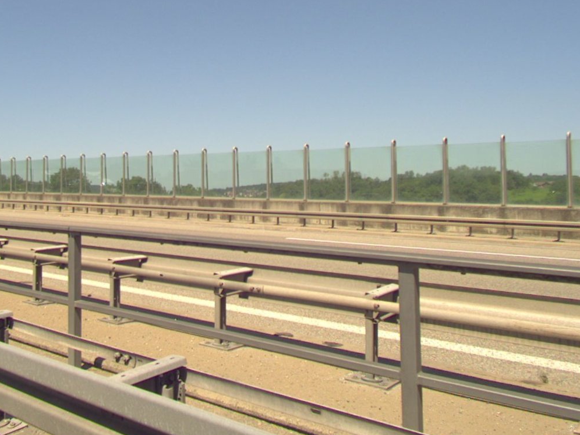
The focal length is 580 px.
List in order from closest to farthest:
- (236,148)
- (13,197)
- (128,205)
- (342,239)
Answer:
(342,239) → (236,148) → (128,205) → (13,197)

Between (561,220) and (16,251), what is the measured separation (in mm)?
19209

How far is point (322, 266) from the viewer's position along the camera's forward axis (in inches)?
473

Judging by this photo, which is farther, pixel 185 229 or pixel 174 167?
pixel 174 167

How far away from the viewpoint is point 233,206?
1128 inches

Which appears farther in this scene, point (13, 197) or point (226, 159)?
point (13, 197)

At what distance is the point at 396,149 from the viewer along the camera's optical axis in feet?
80.2

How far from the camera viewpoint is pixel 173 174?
30.6 metres

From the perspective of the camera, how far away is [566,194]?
21557mm

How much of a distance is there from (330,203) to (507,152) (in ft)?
23.3

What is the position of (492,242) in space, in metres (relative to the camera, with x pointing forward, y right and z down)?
(21.01, 6.53, 0.74)

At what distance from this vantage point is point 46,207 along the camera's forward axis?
34.6 metres

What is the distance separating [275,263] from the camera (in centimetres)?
1234

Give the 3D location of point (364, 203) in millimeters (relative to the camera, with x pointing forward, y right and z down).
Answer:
(25211, 2989, -591)

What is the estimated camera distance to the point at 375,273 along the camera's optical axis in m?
11.5

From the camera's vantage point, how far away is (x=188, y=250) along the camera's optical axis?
14677 millimetres

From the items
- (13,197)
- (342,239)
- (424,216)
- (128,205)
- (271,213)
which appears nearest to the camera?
(342,239)

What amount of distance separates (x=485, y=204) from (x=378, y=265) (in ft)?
38.6

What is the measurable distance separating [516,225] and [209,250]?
11433mm

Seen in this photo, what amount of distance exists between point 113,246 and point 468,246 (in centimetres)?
1102

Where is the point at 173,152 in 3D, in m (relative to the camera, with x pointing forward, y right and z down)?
(30.56, -6.21, -3.33)

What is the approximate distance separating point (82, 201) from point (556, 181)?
25122 millimetres

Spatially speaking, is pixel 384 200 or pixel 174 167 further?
pixel 174 167
